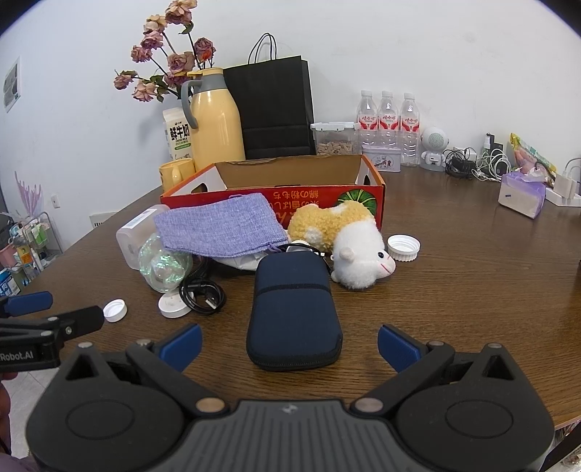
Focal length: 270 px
farther object (the wooden table @ (472, 283) | the red cardboard box @ (276, 198)): red cardboard box
nearer to lens (the zipped pouch @ (294, 312) / the lilac knitted bag @ (222, 229)): zipped pouch
farther from lens, the point at (295, 127) or the plush sheep @ (349, 247): point at (295, 127)
the white disc @ (173, 305) distance from viewpoint (metres): 0.25
measured distance the lilac knitted bag @ (222, 229) to the zipped pouch @ (294, 312) (metres): 0.14
estimated 3D distance, the red cardboard box @ (276, 198) to the plush sheep @ (349, 247) (metres): 0.14
Distance (the wooden table @ (472, 283), the white disc @ (173, 305)) (metres): 0.32
range to the point at (159, 55) (metres): 0.68
